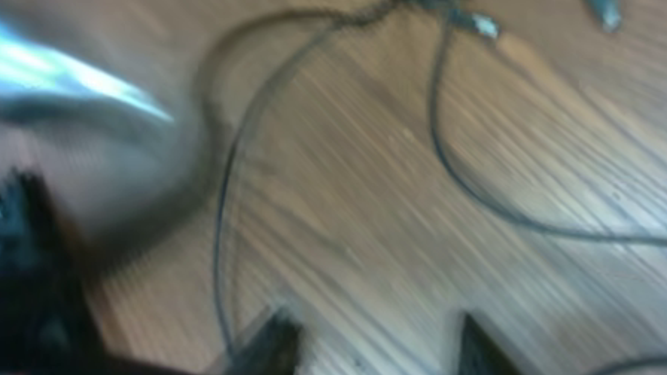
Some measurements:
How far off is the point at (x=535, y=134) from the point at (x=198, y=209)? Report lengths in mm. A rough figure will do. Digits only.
249
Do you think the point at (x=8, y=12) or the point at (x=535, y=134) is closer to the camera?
point at (x=535, y=134)
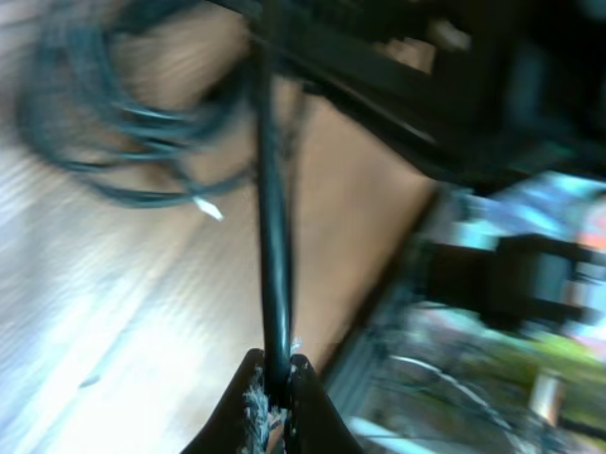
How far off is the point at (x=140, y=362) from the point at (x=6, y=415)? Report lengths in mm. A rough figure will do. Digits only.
68
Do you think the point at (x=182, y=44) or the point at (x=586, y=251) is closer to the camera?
point at (x=182, y=44)
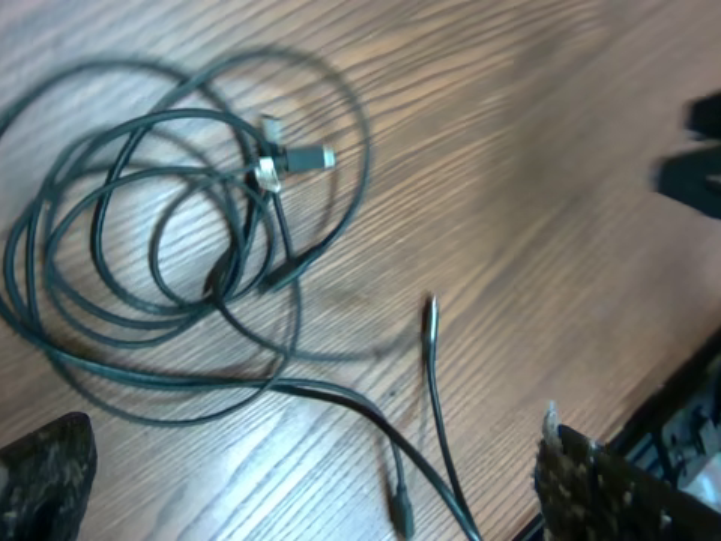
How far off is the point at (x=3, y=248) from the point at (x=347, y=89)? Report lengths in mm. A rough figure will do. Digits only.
198
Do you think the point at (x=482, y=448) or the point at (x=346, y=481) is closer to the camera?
point at (x=346, y=481)
